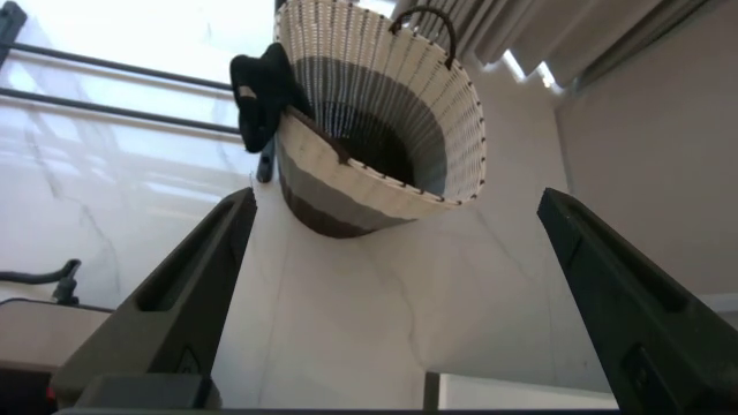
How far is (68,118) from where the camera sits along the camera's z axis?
88.4 cm

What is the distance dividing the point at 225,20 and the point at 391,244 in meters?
0.80

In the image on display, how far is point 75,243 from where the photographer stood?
80.5 centimetres

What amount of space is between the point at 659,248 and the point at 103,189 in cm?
150.0

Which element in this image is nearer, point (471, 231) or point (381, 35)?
point (381, 35)

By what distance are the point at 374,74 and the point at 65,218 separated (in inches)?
30.72

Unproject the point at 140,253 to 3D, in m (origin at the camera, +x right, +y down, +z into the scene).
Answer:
(-0.510, 0.100, 0.833)

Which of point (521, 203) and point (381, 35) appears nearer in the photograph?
point (381, 35)

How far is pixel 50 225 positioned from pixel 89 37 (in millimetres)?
496

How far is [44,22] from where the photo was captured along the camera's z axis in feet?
3.02

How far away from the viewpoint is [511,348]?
1088 millimetres

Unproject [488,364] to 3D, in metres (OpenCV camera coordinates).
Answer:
(0.345, 0.443, 1.052)

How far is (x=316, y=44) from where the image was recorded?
88.0 centimetres

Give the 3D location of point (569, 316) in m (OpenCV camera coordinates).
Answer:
(0.642, 0.342, 1.174)

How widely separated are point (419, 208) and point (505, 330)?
1.991ft

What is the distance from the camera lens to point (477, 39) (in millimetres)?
1344

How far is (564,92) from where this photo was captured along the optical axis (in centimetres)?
152.0

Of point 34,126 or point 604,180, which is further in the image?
point 604,180

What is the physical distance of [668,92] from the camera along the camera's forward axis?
3.718ft

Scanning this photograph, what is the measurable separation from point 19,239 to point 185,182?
341 mm

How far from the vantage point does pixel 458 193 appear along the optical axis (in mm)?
777
